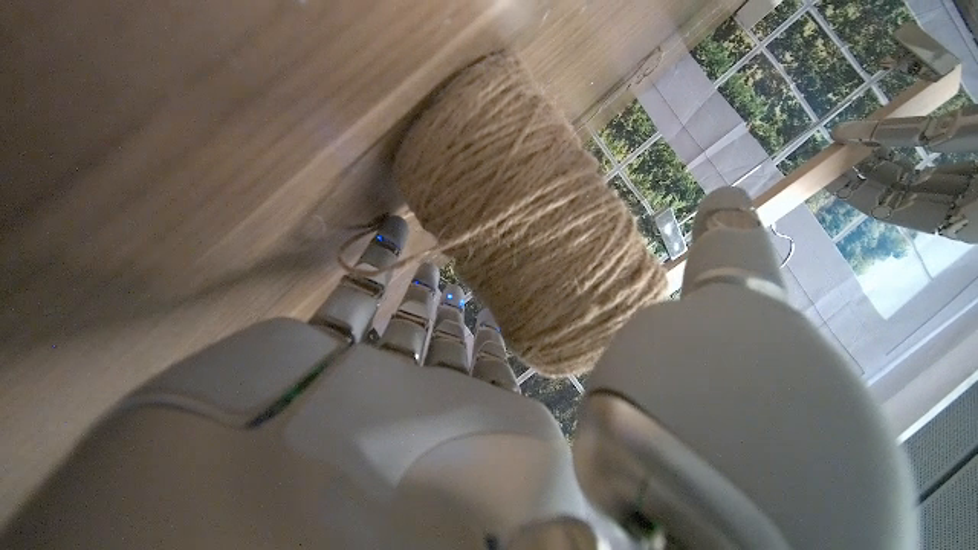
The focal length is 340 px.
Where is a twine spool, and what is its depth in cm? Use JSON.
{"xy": [508, 193], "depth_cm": 11.1}
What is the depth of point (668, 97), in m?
0.733
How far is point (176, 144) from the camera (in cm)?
6.1
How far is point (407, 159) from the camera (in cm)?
11.9
